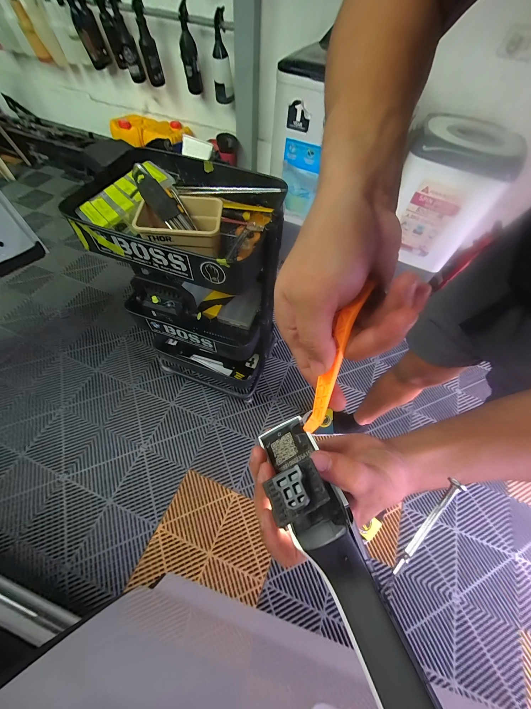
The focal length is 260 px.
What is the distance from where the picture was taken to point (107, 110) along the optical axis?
5.208 ft

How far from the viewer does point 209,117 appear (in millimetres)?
1316

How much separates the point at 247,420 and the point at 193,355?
0.349 meters

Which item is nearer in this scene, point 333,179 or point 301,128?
point 333,179

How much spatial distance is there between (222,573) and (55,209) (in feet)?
7.307

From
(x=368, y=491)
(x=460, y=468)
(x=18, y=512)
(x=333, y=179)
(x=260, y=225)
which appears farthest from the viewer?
(x=18, y=512)

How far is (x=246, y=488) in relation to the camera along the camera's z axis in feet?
3.059

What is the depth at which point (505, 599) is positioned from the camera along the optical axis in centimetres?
83.4

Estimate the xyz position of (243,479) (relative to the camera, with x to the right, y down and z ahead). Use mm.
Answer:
(-82, 461, 945)

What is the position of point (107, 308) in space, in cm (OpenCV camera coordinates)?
(-79.5, -23.3, 128.8)

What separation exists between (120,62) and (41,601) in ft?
6.614

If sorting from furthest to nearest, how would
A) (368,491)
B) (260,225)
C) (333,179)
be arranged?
(260,225) > (368,491) > (333,179)

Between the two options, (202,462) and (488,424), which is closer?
(488,424)

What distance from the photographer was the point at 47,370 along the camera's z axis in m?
1.098

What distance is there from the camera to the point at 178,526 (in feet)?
2.844

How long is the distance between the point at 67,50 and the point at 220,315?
1601 millimetres

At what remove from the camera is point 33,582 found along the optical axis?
759mm

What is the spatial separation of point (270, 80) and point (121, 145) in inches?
31.83

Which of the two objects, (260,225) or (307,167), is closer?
(260,225)

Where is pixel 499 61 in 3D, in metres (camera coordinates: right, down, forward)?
(0.898, -1.124, 0.984)

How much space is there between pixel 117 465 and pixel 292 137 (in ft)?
4.537

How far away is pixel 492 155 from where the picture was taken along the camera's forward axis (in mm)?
962

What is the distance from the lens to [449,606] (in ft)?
2.664
